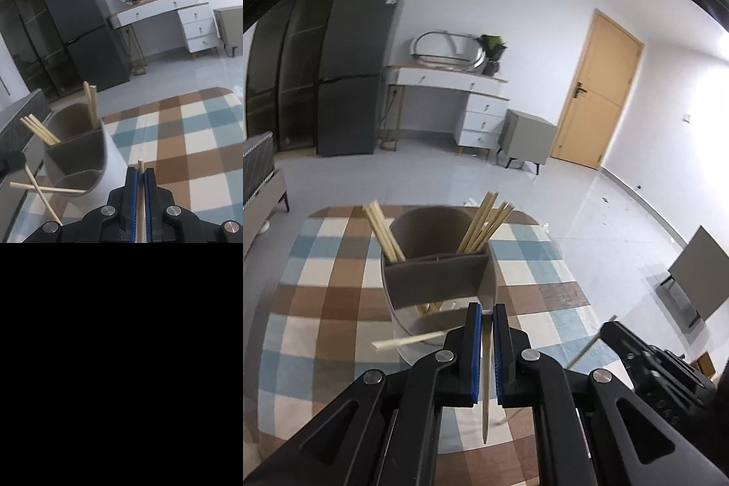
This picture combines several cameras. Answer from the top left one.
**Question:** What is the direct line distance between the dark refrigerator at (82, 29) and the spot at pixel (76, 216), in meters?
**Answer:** 1.772m

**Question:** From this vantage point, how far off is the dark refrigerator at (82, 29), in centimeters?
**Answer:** 168.1cm

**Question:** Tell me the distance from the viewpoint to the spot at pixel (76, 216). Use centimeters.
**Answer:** 32.4cm

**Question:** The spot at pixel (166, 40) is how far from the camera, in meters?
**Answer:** 2.158m

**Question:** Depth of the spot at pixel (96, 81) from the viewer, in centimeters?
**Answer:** 200.0cm

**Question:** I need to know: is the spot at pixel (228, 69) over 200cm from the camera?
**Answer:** no

